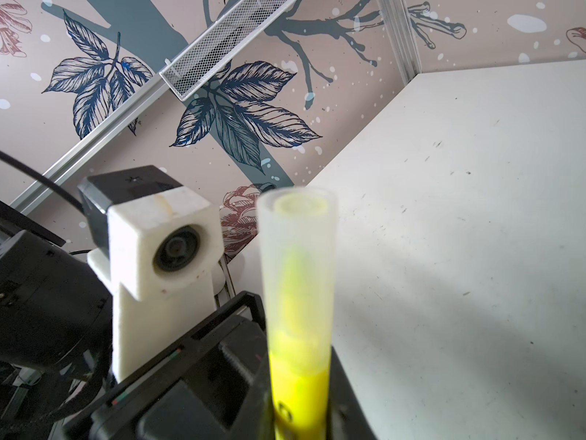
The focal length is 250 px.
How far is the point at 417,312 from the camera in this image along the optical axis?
12.11 inches

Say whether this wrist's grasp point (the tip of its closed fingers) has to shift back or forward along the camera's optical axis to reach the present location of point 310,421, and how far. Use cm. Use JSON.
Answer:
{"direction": "back", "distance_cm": 3.2}

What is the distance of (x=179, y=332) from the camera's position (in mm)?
128

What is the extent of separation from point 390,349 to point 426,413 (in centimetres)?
6.5

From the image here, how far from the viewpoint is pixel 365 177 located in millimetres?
524

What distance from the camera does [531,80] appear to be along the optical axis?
1.368 feet

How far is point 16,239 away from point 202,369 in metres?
0.12

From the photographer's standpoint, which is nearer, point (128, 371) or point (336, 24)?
point (128, 371)

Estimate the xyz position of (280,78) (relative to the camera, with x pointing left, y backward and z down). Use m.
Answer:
(0.029, -0.594, -0.320)

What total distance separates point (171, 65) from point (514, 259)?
1.962 ft

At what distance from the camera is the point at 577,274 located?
0.788ft

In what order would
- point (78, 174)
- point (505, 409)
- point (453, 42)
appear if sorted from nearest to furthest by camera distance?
point (505, 409)
point (78, 174)
point (453, 42)

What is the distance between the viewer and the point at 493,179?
35.1cm

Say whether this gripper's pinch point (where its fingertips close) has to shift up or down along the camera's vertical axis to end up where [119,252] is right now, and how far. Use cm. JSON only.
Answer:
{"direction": "up", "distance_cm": 3.9}

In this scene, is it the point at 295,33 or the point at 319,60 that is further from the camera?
the point at 319,60

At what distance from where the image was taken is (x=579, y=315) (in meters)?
0.22

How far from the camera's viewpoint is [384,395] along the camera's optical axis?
27.8cm

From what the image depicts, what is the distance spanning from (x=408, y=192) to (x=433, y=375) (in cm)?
26.8

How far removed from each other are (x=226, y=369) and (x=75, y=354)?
99 millimetres

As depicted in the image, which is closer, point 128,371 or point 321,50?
point 128,371

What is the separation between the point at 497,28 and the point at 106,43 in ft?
2.49

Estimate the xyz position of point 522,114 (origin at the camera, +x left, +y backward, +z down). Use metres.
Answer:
(-0.373, -0.387, -0.160)

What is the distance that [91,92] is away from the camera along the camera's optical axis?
0.48 metres

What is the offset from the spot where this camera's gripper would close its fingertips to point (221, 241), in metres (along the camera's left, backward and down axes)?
(0.032, -0.009, -0.041)

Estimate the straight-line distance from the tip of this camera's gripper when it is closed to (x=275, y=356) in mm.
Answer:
38

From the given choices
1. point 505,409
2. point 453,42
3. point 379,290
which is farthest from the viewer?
point 453,42

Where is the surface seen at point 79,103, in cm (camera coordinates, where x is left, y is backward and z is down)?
(40.4, -47.7, -20.7)
